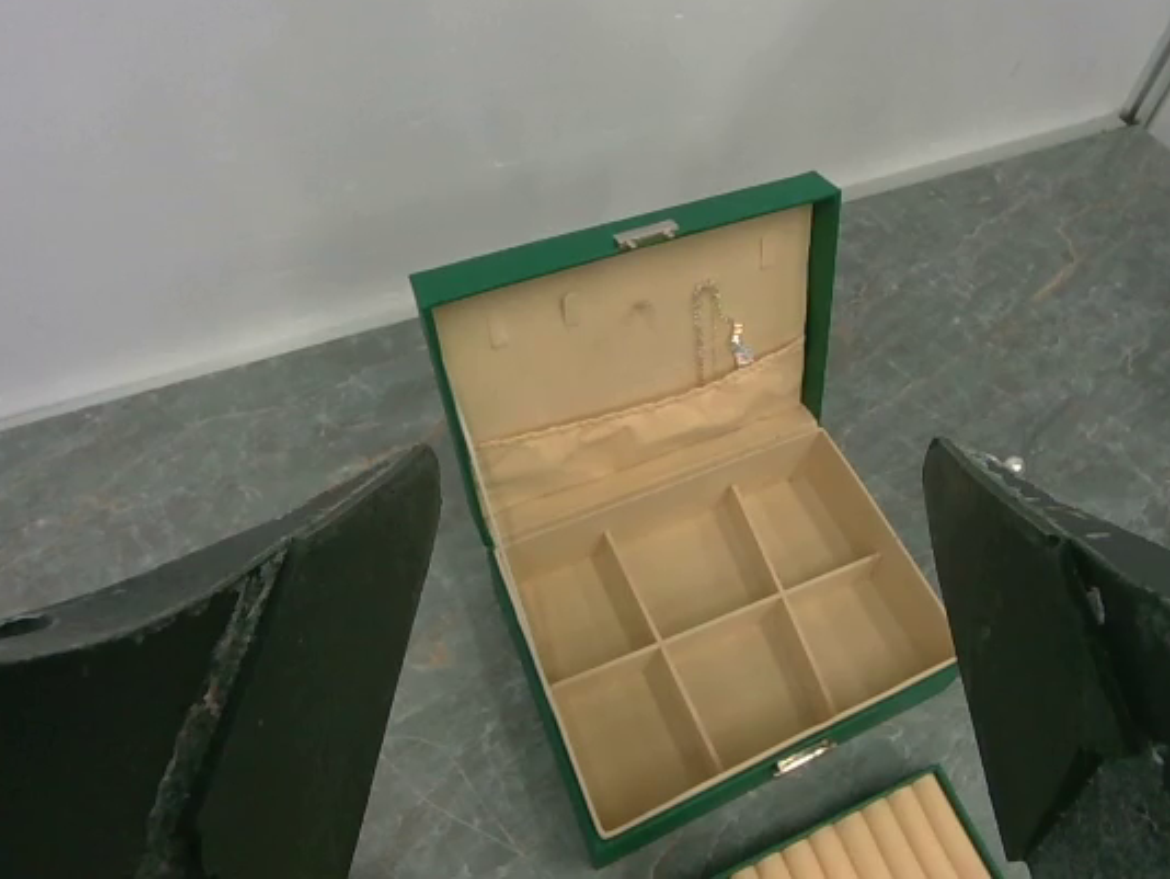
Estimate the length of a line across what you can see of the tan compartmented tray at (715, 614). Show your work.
Real span ≈ 22.3 cm
Opposite edges: (548, 692), (900, 546)
Span in pixels = √((900 - 548)² + (692 - 546)²) = 381 px
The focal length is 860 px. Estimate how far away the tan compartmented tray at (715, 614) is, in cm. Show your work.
Distance = focal length × real span / span in pixels = 860 × 22.3 / 381 = 50.3 cm
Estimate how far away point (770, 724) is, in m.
0.498
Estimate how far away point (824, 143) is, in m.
0.781
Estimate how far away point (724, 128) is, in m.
0.713
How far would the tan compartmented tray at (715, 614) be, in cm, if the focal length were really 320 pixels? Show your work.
Distance = focal length × real span / span in pixels = 320 × 22.3 / 381 = 18.7 cm
